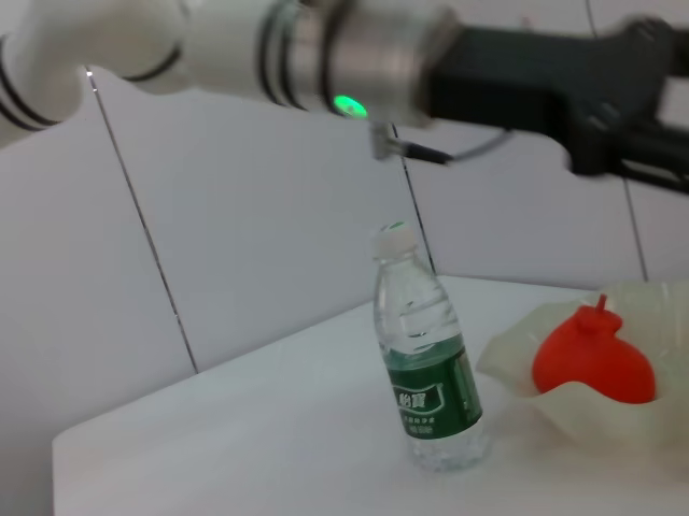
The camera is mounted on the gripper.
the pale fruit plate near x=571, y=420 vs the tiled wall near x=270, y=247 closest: the pale fruit plate
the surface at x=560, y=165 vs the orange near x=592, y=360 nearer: the orange near x=592, y=360
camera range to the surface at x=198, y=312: 36 inches
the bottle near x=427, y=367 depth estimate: 18 inches
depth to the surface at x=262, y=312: 37 inches
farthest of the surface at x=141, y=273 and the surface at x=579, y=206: the surface at x=141, y=273
